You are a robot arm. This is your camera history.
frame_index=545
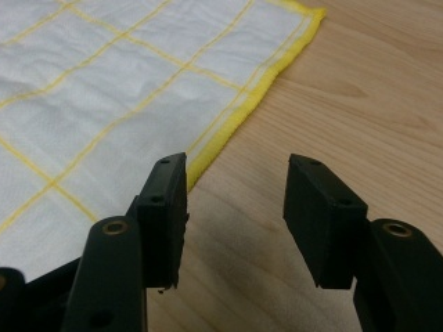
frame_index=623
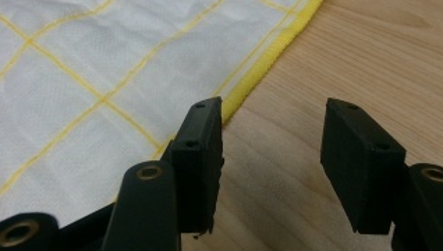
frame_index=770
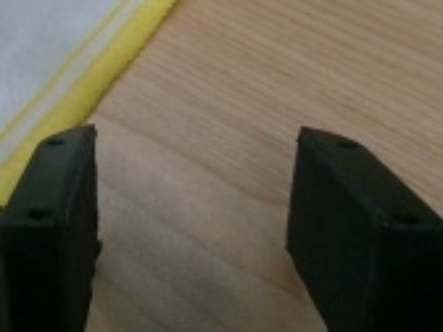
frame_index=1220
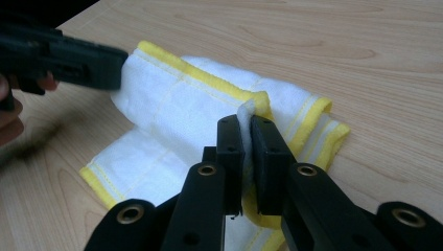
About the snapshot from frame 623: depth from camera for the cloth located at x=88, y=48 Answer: 5.8 inches from the camera.
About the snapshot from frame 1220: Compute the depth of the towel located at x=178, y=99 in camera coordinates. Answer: Depth: 4.6 inches.
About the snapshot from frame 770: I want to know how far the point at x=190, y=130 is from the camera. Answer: 5.0 inches from the camera.
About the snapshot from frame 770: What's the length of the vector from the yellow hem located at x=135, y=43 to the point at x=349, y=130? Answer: I get 2.1 inches.
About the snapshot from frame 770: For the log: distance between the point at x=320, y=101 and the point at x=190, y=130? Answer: Approximately 1.2 inches.
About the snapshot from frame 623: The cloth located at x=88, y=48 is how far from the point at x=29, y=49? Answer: I get 1.1 inches.
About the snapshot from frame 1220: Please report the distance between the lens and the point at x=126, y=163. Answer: 6.3 inches.
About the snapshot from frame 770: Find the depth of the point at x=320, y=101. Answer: Somewhere near 5.4 inches.
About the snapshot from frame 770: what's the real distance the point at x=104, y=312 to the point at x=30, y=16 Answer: Looks like 2.9 inches.
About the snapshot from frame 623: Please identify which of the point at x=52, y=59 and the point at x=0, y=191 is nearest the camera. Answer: That's the point at x=0, y=191.
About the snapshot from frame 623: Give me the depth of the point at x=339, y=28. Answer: Roughly 5.9 inches from the viewpoint.
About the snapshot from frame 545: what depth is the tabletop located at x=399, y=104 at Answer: Somewhere near 6.4 inches.
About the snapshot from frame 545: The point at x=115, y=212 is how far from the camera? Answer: 4.8 inches or so.
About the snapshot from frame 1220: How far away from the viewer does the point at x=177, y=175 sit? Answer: Maybe 5.4 inches.
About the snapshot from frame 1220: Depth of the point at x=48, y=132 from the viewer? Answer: About 9.1 inches from the camera.
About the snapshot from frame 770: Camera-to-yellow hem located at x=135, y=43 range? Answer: Close to 5.4 inches.
